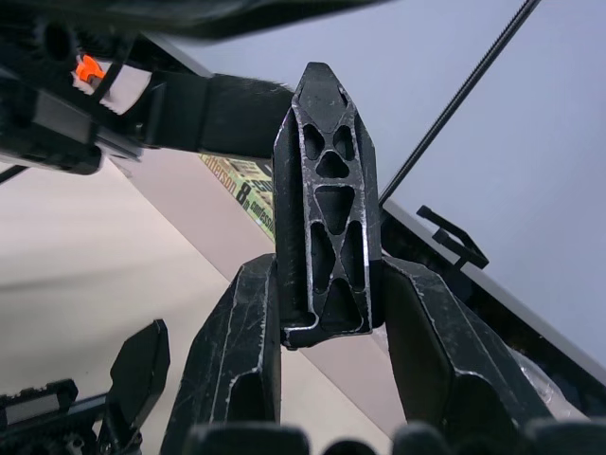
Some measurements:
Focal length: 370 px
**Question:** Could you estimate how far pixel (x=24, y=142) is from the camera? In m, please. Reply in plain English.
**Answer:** It's 0.093 meters away.

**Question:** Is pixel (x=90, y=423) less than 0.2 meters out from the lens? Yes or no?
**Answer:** Yes.

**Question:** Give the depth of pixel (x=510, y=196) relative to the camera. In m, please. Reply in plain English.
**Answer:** Depth: 0.751 meters.

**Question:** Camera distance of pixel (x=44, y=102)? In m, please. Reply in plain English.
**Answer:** The camera is 0.093 meters from pixel (x=44, y=102).

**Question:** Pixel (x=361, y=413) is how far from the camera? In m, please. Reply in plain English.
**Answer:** I'd say 0.340 meters.

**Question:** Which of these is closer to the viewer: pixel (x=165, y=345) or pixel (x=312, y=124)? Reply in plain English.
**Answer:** Should be pixel (x=312, y=124).

